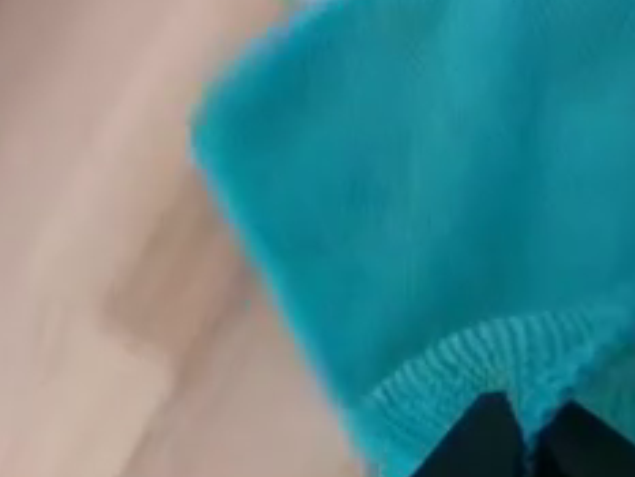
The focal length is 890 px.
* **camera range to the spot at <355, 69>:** 189 mm
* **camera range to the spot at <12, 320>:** 196 mm
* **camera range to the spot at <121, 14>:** 205 mm
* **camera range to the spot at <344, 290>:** 176 mm
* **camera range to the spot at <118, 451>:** 184 mm
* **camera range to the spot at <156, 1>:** 204 mm
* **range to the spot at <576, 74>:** 175 mm
